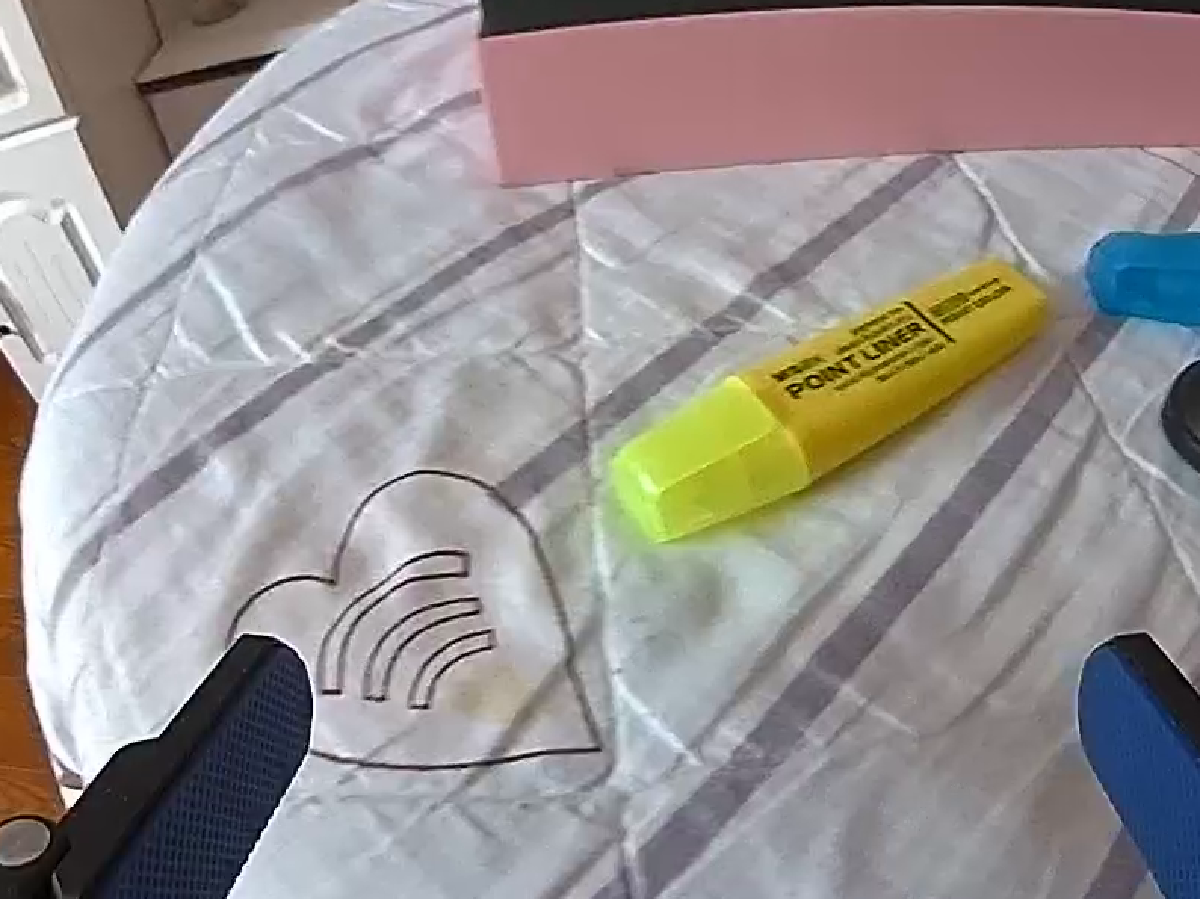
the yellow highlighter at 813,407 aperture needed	2.5 cm
